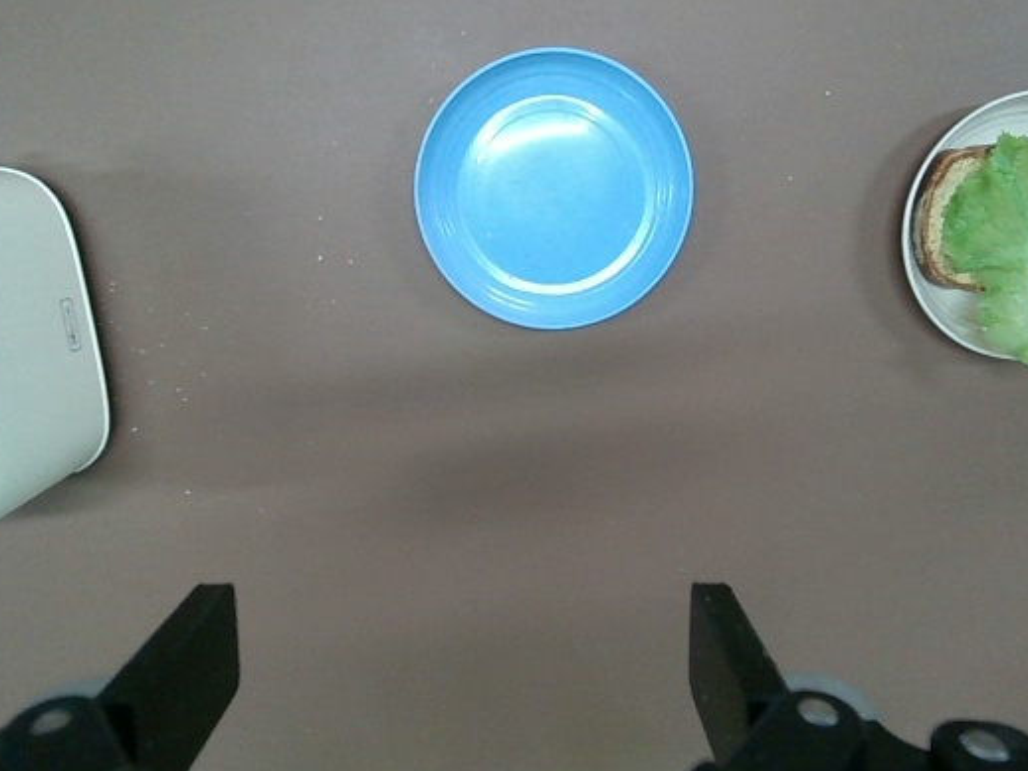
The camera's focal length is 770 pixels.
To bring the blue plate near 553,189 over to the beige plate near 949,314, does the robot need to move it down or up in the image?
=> Down
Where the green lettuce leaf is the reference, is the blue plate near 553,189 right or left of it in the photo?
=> Left
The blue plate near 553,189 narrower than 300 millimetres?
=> Yep
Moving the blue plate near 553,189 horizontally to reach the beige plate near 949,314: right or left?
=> Right
